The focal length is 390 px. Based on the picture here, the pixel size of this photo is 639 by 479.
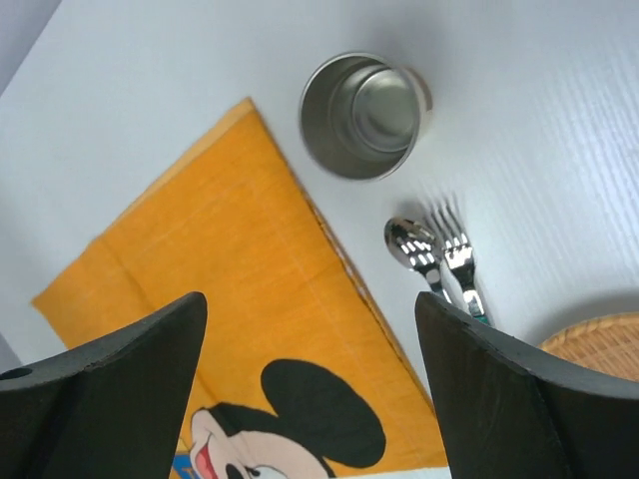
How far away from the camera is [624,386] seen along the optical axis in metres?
0.064

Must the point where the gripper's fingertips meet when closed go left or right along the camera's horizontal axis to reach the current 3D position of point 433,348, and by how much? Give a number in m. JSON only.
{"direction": "right", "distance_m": 0.041}

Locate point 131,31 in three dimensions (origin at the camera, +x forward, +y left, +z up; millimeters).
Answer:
(378, 183, 206)

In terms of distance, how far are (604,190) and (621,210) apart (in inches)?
0.70

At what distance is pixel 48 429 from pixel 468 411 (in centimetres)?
8.9

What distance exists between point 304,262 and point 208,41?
221mm

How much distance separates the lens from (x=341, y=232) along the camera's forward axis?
1.180 ft

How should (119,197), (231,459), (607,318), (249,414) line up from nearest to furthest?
(607,318) → (119,197) → (249,414) → (231,459)

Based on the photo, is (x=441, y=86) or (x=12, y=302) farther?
(x=12, y=302)

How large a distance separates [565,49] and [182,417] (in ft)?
0.964

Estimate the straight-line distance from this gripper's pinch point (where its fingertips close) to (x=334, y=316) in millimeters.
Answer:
252

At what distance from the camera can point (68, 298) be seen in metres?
0.600

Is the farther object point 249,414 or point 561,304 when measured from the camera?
point 249,414

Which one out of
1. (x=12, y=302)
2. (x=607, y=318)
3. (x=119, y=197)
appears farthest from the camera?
(x=12, y=302)

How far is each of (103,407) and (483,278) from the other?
30.1 cm

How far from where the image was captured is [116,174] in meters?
0.457

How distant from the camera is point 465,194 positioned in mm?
302

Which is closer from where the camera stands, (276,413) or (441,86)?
(441,86)

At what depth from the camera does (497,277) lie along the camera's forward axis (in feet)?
1.032

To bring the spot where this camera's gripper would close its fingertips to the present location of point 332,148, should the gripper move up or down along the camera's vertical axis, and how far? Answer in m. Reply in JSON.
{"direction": "up", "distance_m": 0.087}

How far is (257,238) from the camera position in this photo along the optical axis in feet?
1.312

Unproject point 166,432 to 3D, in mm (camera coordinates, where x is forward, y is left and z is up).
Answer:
(108, 43, -53)

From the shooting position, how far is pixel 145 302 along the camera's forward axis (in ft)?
1.694

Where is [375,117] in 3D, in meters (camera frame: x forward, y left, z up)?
(0.309, -0.045, 0.099)

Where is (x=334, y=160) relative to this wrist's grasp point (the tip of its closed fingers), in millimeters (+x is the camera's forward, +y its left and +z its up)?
(119, -14, 77)

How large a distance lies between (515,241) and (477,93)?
115mm

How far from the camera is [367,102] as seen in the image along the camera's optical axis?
0.307 m
